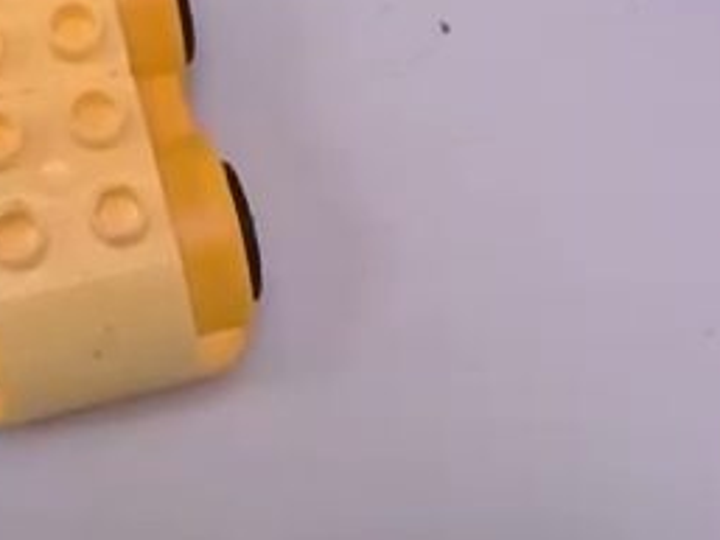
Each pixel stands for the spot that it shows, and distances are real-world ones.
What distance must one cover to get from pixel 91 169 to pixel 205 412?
0.054 m

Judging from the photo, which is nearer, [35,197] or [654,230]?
[35,197]

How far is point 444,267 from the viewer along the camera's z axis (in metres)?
0.214

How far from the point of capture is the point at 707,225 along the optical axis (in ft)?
0.744

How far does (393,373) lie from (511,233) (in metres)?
0.037

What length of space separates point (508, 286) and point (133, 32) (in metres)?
0.086

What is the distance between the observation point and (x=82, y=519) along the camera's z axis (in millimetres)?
189

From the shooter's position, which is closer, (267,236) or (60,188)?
(60,188)

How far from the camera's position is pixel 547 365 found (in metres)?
0.213

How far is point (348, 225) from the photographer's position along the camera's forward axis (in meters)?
0.212

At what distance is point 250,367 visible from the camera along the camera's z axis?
202 mm

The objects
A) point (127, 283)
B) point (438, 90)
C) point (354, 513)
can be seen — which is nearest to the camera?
point (127, 283)

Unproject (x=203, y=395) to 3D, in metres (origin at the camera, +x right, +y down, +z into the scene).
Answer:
(-0.029, 0.023, 0.199)

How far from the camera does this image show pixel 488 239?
21.7cm

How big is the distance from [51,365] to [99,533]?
0.039 m

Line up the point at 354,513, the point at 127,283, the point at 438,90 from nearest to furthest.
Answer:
1. the point at 127,283
2. the point at 354,513
3. the point at 438,90

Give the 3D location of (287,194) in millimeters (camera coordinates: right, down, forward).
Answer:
(-14, -15, 212)

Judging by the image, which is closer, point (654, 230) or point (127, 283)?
point (127, 283)

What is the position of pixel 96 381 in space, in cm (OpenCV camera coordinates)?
(-4.2, 1.8, 17.1)

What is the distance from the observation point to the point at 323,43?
0.221 meters

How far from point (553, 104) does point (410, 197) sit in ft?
0.120

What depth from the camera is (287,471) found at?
198 mm

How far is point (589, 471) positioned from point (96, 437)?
9.1 cm
